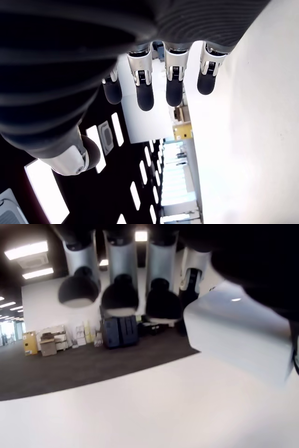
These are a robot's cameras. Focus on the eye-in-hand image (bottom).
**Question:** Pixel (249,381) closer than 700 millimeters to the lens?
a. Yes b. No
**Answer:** a.

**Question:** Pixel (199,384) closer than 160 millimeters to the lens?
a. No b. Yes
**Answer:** a.

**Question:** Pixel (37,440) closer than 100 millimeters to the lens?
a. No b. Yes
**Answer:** a.

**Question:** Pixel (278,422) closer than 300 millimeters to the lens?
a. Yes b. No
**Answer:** a.

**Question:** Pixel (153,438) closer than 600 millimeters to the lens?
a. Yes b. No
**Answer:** a.

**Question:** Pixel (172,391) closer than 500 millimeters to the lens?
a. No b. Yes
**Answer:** b.

